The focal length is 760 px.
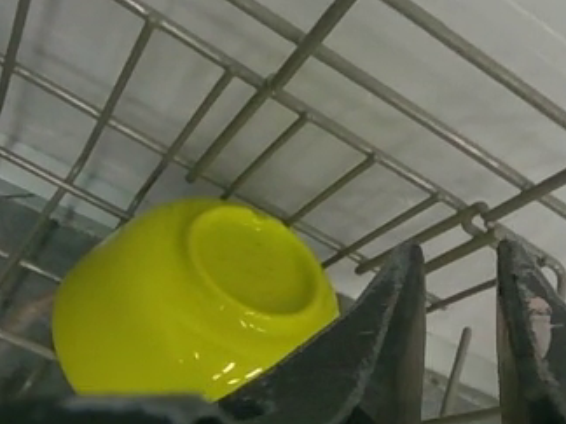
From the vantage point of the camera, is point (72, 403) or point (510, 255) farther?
point (510, 255)

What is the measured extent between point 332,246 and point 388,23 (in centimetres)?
11.7

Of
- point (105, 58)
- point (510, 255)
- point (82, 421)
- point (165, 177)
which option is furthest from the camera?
point (165, 177)

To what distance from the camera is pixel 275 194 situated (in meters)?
0.351

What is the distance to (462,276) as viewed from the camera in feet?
1.281

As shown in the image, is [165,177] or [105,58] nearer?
[105,58]

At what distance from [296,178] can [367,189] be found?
32mm

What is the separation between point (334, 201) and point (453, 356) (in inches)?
6.25

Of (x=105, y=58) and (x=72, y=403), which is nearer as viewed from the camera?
(x=72, y=403)

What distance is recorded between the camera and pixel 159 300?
28.4 centimetres

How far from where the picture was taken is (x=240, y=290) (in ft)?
0.967

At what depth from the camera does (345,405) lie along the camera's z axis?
76 mm

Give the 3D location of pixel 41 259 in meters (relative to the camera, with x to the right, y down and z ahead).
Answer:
(-0.104, 0.020, 0.374)

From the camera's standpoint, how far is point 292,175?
0.337m

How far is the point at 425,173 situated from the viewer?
329mm

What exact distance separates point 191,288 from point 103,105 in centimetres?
9.3

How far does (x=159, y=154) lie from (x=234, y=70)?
0.077 meters

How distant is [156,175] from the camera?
34.6 centimetres

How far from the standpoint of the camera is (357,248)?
345mm

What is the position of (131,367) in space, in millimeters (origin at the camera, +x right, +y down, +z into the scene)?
(-49, 52, 280)

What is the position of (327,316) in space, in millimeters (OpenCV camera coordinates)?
(19, 42, 312)

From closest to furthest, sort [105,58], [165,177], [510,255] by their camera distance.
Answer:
[510,255], [105,58], [165,177]

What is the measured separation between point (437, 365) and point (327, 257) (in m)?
0.125
